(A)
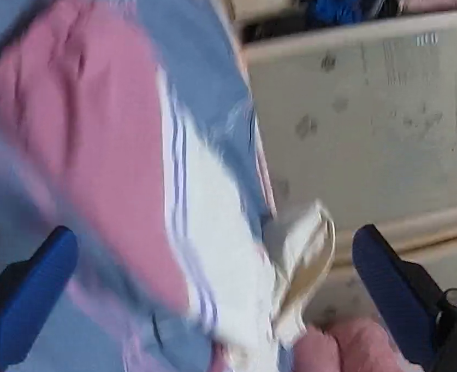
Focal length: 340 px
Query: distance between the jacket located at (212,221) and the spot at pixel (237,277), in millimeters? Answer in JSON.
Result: {"result_mm": 85}
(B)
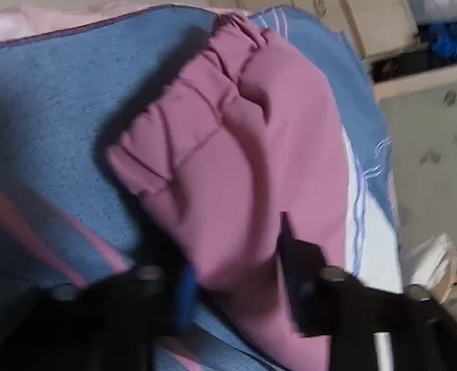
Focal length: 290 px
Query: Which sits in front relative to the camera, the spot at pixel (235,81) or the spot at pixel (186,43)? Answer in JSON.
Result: {"result": "spot at pixel (235,81)"}
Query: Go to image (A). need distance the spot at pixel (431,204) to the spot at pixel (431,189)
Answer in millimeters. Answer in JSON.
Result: {"result_mm": 72}
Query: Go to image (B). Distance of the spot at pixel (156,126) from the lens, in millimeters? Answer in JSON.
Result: {"result_mm": 93}
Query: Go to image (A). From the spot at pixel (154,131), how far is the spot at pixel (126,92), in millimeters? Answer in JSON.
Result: {"result_mm": 46}
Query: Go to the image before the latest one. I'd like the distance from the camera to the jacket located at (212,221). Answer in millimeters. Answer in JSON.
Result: {"result_mm": 346}
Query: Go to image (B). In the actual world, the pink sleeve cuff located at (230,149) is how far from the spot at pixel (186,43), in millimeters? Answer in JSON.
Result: {"result_mm": 78}
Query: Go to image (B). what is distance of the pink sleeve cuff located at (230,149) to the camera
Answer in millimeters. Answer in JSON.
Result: {"result_mm": 102}
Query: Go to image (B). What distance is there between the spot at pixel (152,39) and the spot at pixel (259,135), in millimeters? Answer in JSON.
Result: {"result_mm": 76}
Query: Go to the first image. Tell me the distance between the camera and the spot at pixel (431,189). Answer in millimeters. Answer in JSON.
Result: {"result_mm": 1155}
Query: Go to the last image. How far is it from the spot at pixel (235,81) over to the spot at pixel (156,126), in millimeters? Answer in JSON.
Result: {"result_mm": 38}
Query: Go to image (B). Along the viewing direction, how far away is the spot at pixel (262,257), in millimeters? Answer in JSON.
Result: {"result_mm": 103}
